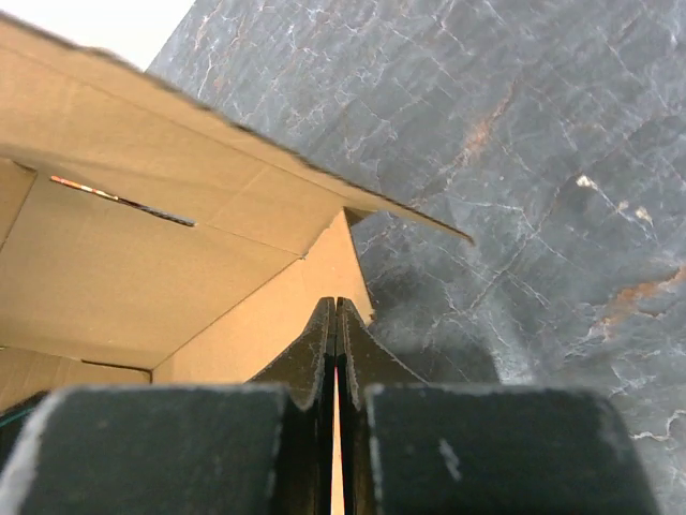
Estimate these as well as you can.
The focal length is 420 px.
Is it a move to the right to line the TCP up with the brown corrugated cardboard box at [118, 294]?
A: No
B: Yes
A: No

How far forward must the end effector still travel before its fingertips draw even with the brown corrugated cardboard box at [118, 294]?
A: 7 cm
B: 4 cm
A: 7 cm

